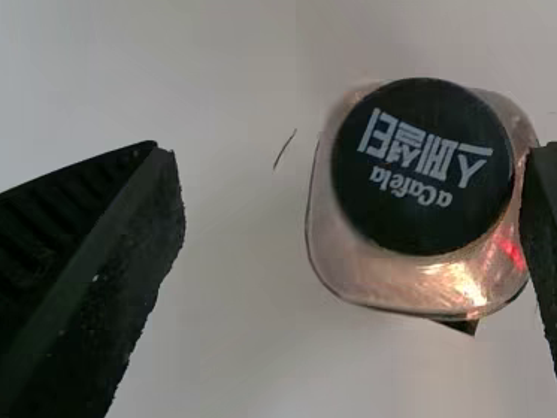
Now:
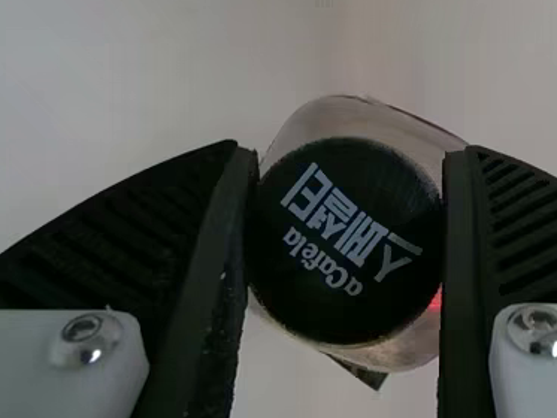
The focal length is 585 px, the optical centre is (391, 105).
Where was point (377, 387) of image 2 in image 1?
[471, 331]
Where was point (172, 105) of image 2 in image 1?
[186, 99]
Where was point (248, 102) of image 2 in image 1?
[264, 77]
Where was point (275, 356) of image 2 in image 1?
[358, 326]
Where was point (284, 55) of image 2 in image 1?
[289, 22]
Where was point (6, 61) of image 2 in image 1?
[5, 98]
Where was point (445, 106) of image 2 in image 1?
[468, 33]
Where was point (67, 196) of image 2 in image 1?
hidden
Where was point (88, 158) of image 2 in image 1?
hidden
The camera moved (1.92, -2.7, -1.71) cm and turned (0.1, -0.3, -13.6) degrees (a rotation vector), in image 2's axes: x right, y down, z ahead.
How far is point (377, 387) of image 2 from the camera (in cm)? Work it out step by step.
Same point in image 1: (471, 331)
Lens distortion: small
Corrected for the turn = (471, 331) rotated by (-0.1, 0.3, 13.6) degrees = (419, 345)
Shift in x = 419 - 377 = 42 px
Pixels from centre = 419 - 391 = 28 px
Depth = (focal length * move right - pixels from centre * move ahead) / shift = (585 * 1.92 - 28 * (-1.71)) / 42 = (1123.2 - (-47.88)) / 42 = 1171.08 / 42 = 27.9 cm
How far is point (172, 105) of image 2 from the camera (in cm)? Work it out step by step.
Same point in image 1: (186, 99)
Lens distortion: small
Corrected for the turn = (186, 99) rotated by (-0.1, 0.3, 13.6) degrees = (196, 52)
Shift in y = 52 - 105 = -53 px
Pixels from centre = 52 - 105 = -53 px
Depth = (focal length * move down - pixels from centre * move ahead) / shift = (585 * (-2.7) - (-53) * (-1.71)) / (-53) = (-1579.5 - 90.63) / (-53) = -1670.13 / (-53) = 31.5 cm
